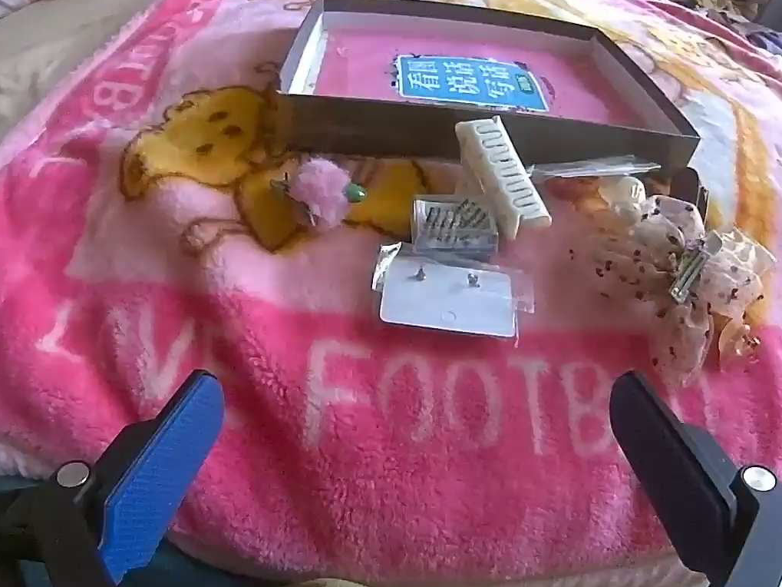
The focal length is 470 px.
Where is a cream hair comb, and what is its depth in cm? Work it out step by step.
Location: (503, 177)
Edge pixels: (470, 120), (526, 227)
Span in the image = √((526 − 470)² + (227 − 120)²) = 121 px
Real span ≈ 6.9 cm
Distance from the camera = focal length × real span ÷ span in the image = 470 × 6.9 ÷ 121 = 26.8 cm
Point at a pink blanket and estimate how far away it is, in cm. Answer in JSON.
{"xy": [430, 496], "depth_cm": 18.0}
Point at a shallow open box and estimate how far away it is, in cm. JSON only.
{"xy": [388, 122], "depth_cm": 28.2}
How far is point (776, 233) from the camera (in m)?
0.30
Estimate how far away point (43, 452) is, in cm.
15.7
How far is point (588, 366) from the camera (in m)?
0.22
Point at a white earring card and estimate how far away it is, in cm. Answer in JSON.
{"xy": [450, 300], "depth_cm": 22.6}
